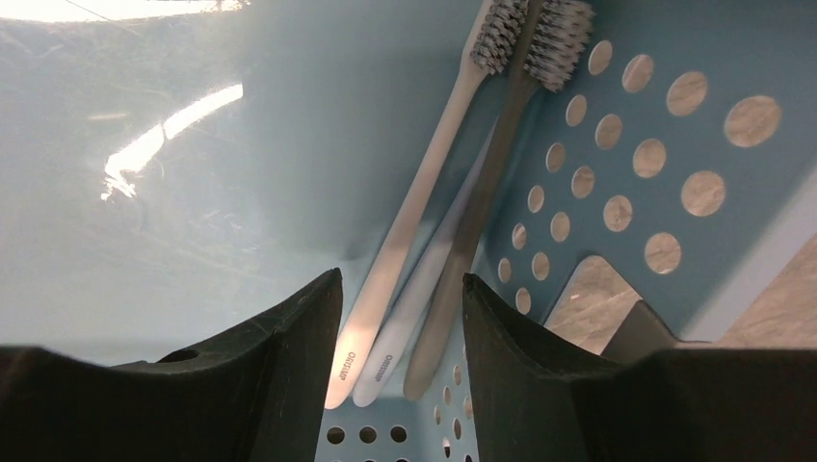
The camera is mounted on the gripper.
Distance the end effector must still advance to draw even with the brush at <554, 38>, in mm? 28 mm.
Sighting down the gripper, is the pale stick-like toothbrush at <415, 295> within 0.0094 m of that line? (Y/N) N.
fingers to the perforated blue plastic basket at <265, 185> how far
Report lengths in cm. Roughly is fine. 6 cm.
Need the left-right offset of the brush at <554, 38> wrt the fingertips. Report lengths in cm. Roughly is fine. Right 4 cm.
